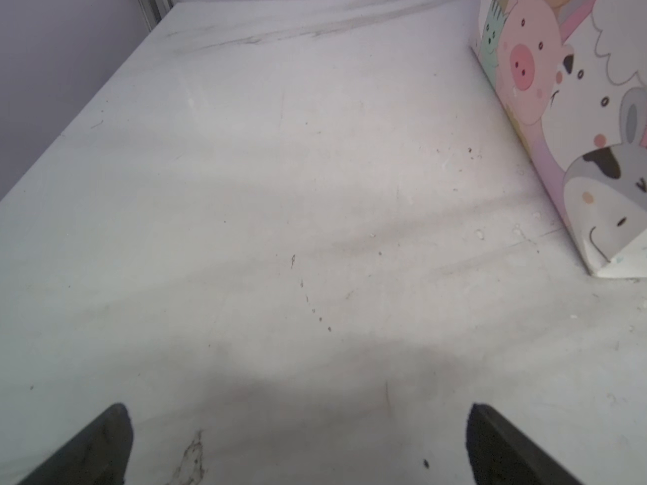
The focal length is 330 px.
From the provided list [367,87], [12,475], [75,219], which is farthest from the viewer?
[367,87]

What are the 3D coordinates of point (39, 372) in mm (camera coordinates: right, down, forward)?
(-129, 55, 145)

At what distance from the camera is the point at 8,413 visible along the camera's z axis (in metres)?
0.14

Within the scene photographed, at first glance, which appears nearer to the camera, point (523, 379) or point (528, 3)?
point (523, 379)

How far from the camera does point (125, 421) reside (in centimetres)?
9.0

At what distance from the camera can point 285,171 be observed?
21.0 cm

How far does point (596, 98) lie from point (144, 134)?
0.27 meters

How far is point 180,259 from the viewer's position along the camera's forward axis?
17.7 cm

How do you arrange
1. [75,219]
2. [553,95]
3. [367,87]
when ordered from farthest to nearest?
[367,87]
[75,219]
[553,95]

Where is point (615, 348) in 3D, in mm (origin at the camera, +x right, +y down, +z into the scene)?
(117, 40, 144)

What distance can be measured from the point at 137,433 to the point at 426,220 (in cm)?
16.2

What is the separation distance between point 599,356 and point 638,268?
0.04 meters

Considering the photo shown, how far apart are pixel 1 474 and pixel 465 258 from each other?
0.706 feet

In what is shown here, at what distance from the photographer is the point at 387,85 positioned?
0.26 meters

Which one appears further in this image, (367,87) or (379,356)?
(367,87)

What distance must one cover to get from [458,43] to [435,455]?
0.948ft

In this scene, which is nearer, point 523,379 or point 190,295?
point 523,379

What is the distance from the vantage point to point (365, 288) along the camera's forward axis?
6.41 inches

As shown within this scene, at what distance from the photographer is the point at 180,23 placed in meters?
0.35

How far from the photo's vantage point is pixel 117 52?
32.1cm

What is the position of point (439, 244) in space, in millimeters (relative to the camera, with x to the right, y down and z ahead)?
(58, 1, 175)

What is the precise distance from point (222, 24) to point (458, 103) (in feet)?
0.83

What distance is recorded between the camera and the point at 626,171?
0.14 metres
